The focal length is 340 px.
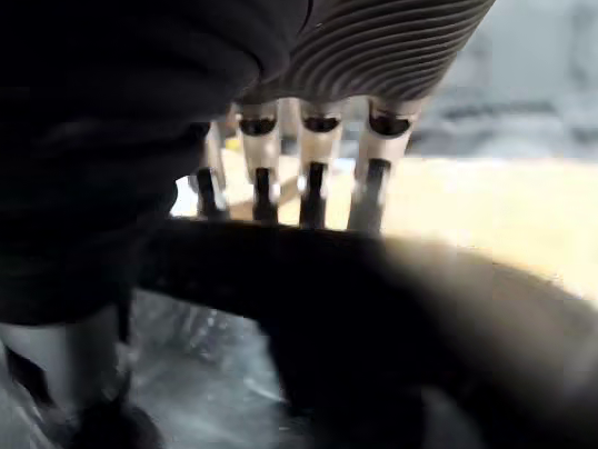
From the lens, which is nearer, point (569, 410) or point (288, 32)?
point (288, 32)

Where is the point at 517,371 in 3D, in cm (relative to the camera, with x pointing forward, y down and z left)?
(10.1, 4.2, -6.2)

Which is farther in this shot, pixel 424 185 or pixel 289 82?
pixel 424 185

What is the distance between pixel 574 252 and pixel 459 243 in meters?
0.036

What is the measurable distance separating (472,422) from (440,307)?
3.3 centimetres

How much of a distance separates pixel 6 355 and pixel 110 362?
23mm

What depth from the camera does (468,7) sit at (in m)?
0.077

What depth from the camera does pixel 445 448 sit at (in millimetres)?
89

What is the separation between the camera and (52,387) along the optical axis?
0.075m

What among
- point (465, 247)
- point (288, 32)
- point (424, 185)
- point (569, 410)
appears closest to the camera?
point (288, 32)

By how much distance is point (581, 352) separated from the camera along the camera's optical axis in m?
0.092

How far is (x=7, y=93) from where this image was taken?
3.8 cm

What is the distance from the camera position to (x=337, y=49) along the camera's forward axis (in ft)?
0.277

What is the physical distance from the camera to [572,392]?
9.0 centimetres

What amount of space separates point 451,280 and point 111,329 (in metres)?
0.101

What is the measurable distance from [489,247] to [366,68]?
78 mm

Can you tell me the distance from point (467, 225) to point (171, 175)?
11.6cm

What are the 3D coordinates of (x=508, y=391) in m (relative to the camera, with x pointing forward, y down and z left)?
(0.100, 0.047, -0.059)

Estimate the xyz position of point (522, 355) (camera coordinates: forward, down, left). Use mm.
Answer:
(100, 37, -63)

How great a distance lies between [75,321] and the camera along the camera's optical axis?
64 millimetres

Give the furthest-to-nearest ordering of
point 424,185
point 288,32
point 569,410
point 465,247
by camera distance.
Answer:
point 424,185 → point 465,247 → point 569,410 → point 288,32

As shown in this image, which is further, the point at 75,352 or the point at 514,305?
the point at 514,305

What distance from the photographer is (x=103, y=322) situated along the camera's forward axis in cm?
6.8
